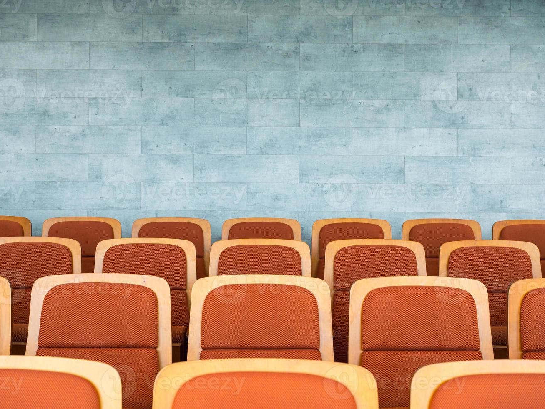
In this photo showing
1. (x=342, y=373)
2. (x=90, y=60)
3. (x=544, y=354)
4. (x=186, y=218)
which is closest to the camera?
(x=342, y=373)

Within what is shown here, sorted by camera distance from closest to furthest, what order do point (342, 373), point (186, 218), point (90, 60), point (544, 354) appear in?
point (342, 373) → point (544, 354) → point (186, 218) → point (90, 60)

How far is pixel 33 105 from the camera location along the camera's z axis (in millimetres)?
5953

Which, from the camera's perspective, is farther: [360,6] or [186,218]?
[360,6]

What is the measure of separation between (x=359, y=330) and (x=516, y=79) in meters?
5.12

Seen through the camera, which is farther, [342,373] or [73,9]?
[73,9]

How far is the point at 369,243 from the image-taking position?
3.09 meters

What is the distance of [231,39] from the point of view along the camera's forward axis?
601 centimetres

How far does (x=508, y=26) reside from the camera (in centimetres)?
611

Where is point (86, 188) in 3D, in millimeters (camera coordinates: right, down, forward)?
(-2187, -194, 6011)

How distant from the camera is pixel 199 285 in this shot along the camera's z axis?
6.82 ft

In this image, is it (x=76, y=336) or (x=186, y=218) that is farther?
(x=186, y=218)

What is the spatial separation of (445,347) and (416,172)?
166 inches

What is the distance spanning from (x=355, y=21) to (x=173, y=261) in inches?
163

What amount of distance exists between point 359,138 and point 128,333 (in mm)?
4442

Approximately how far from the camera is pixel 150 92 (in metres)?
5.99

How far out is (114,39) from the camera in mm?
5977

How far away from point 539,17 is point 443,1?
1.15 m

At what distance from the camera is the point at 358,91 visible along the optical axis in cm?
604

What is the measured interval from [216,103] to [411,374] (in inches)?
177

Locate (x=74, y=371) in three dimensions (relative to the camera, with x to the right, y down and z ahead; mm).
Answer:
(-487, 410, 1255)

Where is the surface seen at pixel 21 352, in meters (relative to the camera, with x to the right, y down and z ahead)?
(-1.44, 0.85, 2.91)

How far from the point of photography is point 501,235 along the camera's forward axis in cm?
455
